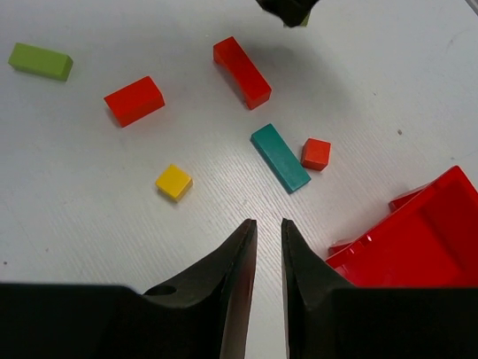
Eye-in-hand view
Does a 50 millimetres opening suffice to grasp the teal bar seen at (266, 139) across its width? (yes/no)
Yes

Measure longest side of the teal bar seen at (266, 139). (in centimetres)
About 7.4 centimetres

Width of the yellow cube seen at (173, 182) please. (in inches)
About 1.1 inches

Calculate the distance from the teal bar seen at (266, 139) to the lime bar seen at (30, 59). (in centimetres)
About 24.8 centimetres

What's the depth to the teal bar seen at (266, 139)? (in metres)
About 0.367 metres

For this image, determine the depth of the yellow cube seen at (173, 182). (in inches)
About 12.9 inches

